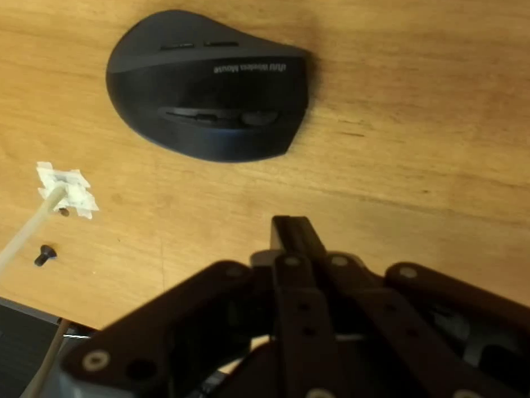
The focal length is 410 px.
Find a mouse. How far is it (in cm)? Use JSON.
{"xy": [212, 89], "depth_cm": 17.4}
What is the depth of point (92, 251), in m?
0.341
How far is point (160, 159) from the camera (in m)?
0.258
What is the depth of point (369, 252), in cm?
24.8
